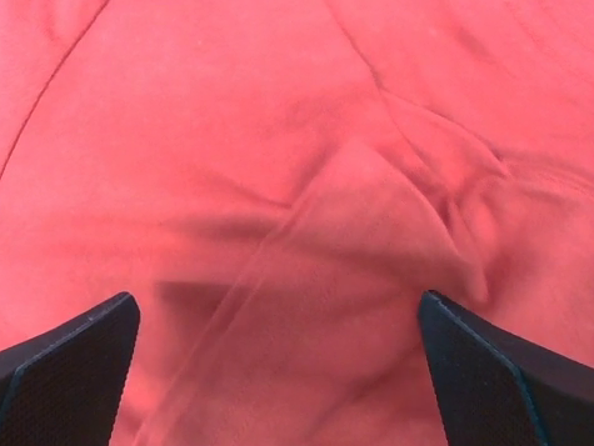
distance from camera to the surface at (468, 45) (centimeters)? Answer: 15.4
need distance the surface at (573, 94) to the surface at (88, 171)
Use centimeters. Answer: 16.1
Could you estimate how far the surface at (479, 71) is from the camera (centimeters)? Answer: 15.4
